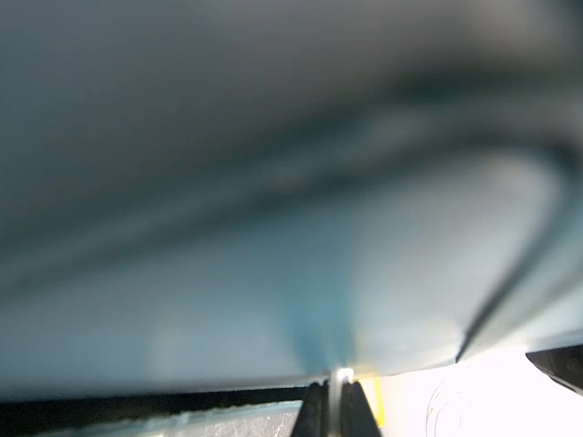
**Please compute the straight-line distance between the point at (406, 387) and the point at (391, 416). Answer in inches.**
About 2.4 inches.

**Please compute the straight-line distance between the point at (319, 379) and the point at (405, 423). Answer in inches.**
About 24.8 inches.

**Please compute the straight-line distance between the point at (504, 423) and the point at (434, 404). Answer in inches.**
About 5.0 inches.

